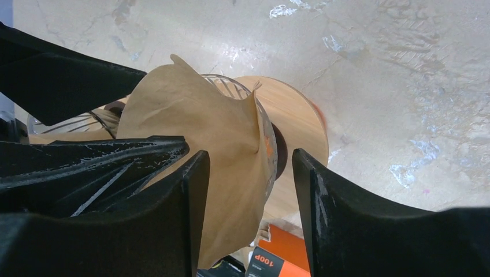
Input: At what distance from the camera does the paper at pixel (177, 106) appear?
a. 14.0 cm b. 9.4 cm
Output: a
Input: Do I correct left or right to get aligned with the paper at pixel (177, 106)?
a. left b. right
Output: a
